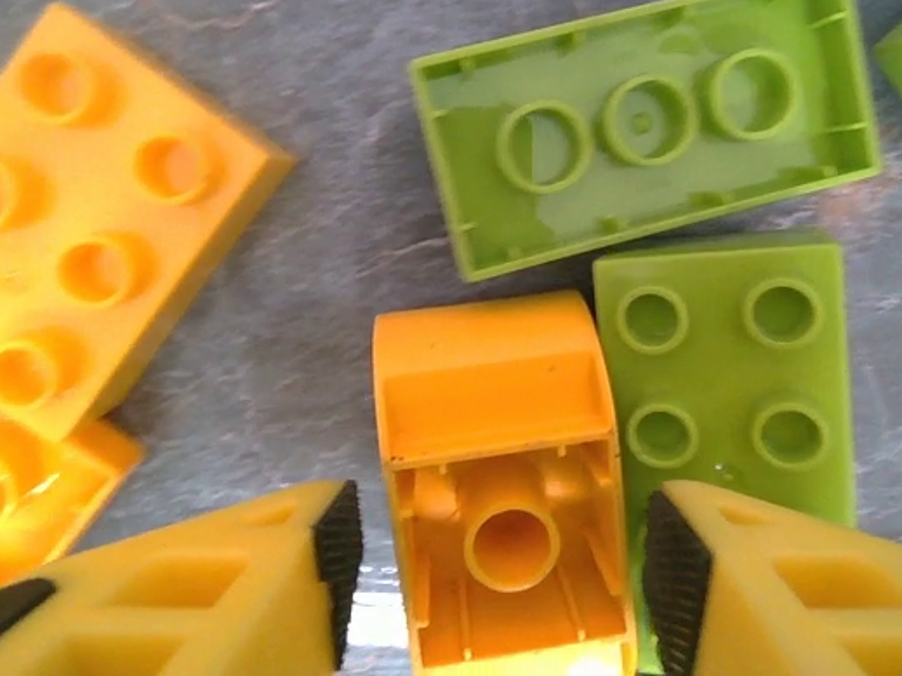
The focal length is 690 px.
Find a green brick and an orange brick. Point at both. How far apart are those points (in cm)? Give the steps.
Green brick: pixel (730, 383), depth ≈ 9.7 cm
Orange brick: pixel (496, 417), depth ≈ 9.1 cm
Difference across the image ≈ 3.3 cm
Depth difference = 9.7 − 9.1 = 0.6 cm
Straight-line distance = √(difference across the image² + depth difference²) = √(3.3² + 0.6²) = 3.4 cm
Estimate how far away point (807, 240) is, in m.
0.10
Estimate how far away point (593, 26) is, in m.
0.09
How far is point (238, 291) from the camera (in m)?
0.11
